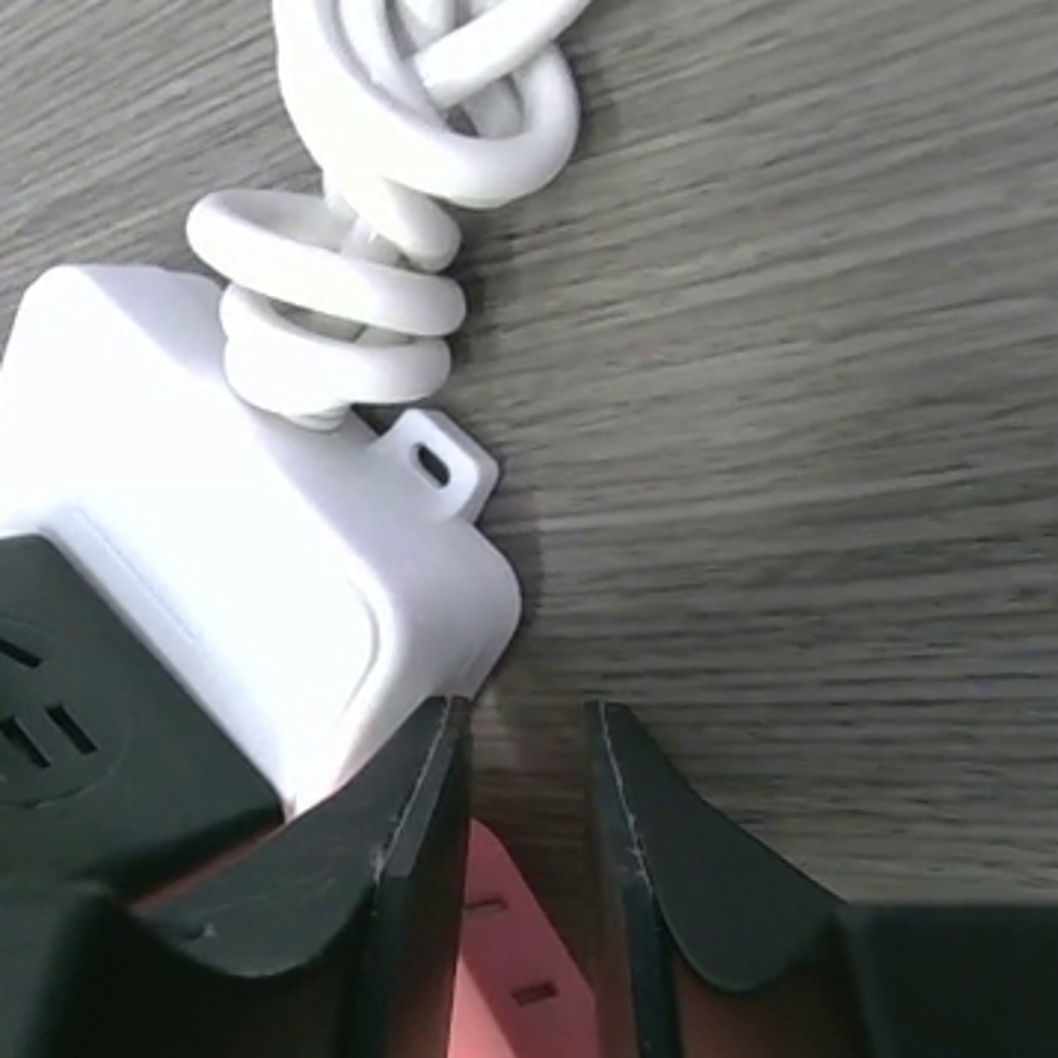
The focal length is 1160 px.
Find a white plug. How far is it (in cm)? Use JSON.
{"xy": [309, 573], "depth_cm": 13.8}
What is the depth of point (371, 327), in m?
0.14
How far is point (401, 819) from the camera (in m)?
0.10
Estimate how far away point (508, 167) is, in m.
0.13
